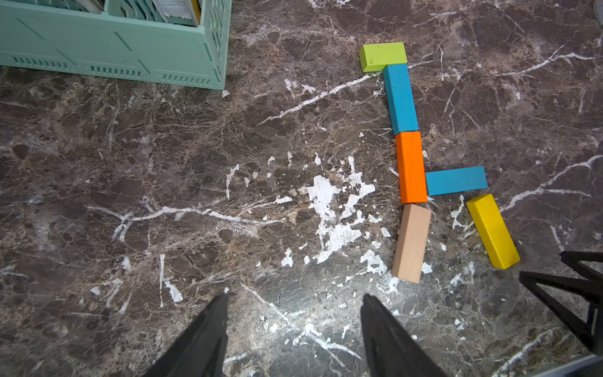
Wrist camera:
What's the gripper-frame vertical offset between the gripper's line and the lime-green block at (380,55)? Up: 4.3 in
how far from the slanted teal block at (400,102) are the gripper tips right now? Around 11.3 in
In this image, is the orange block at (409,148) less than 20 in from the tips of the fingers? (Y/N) Y
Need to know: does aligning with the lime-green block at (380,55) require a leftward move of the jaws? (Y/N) N
